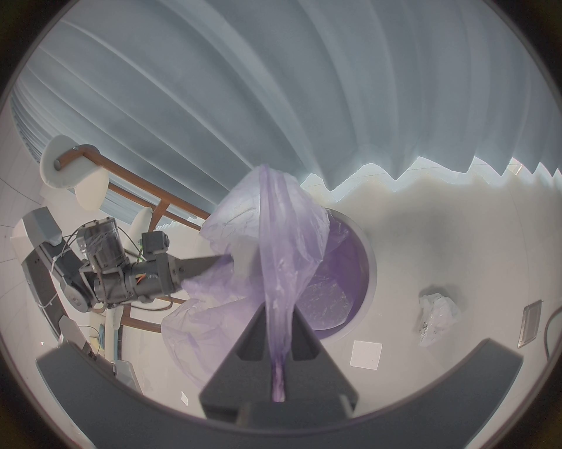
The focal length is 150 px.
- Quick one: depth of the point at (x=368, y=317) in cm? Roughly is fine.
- 31 cm
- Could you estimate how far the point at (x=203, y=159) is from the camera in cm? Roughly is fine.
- 46 cm
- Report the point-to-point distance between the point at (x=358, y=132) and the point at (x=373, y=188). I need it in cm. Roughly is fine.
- 19 cm
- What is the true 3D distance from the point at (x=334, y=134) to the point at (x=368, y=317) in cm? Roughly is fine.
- 47 cm
